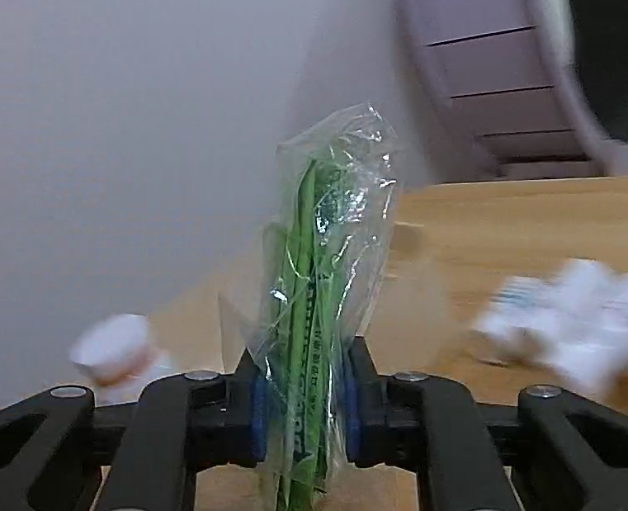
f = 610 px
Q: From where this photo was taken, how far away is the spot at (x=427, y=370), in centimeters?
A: 33.7
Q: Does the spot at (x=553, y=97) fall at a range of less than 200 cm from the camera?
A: Yep
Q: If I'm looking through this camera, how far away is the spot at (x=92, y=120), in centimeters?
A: 85.3
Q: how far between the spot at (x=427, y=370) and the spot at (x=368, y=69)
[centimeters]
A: 98.5
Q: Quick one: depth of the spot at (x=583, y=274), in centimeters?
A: 30.8
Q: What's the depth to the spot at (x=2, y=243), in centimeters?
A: 78.3
